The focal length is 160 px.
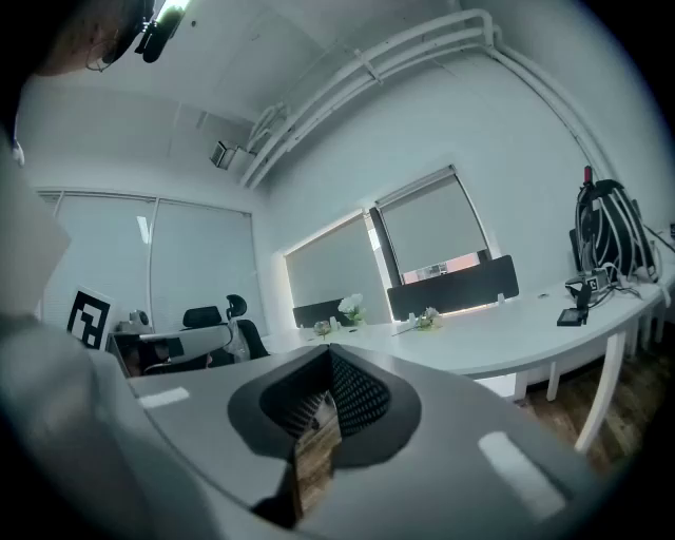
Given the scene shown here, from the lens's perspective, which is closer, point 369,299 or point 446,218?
point 446,218

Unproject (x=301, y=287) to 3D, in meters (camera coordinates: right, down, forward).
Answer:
(-0.413, 0.244, 1.916)

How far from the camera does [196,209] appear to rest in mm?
1396

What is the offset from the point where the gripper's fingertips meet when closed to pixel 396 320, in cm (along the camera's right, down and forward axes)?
(42.8, 30.9, 92.0)

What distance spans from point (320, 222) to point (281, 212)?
0.75 m

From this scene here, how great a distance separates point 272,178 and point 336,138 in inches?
47.89

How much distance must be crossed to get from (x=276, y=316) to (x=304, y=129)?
2.13 meters

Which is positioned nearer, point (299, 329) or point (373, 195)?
point (373, 195)

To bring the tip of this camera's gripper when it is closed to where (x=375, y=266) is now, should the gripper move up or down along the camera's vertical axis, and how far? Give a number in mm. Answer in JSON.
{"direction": "up", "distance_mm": 63}

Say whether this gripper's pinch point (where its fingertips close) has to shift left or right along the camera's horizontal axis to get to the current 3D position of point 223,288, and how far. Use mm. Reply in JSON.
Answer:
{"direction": "left", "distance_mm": 1171}

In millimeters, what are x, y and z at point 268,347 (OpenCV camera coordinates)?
(-537, 648, 1156)

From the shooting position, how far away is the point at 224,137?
5.008 feet

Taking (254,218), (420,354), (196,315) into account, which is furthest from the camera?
(254,218)

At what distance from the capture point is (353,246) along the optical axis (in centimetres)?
145.3

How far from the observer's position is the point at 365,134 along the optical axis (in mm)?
1190

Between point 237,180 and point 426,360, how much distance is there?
265.9 centimetres

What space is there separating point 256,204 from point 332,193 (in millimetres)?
1239

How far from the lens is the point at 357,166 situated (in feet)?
4.13

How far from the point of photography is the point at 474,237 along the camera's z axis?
0.90 meters

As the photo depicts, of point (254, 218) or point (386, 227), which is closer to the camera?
point (386, 227)

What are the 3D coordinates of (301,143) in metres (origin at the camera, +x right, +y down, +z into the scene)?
(-0.436, -1.604, 1.739)

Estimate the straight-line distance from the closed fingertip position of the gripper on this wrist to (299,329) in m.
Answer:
1.73

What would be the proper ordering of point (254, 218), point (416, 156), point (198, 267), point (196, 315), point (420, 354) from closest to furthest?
point (420, 354) < point (416, 156) < point (196, 315) < point (198, 267) < point (254, 218)

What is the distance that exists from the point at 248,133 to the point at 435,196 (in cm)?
263.3

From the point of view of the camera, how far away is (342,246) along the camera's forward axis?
1532mm

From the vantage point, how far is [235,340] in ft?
3.25

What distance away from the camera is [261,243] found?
1942mm
